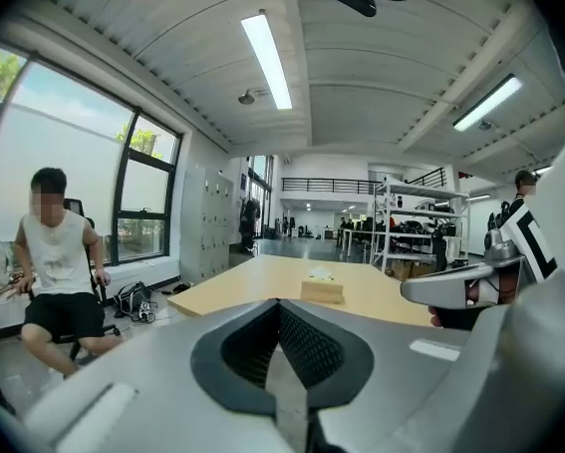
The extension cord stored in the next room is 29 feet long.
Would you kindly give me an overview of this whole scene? This is a wide-angle view of a large indoor workspace with big windows, ceiling lights, lockers and metal shelving. A light wooden table stands in front of the gripper, with a man seated on the left and another person partly visible on the right. A railing along an upper level can be seen in the background.
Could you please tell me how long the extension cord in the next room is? 29 feet.
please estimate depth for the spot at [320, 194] 469 cm
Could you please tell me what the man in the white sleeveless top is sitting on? An office chair.
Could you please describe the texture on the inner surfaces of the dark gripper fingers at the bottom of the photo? The inner surfaces have a grid-like pattern of small raised or recessed shapes.
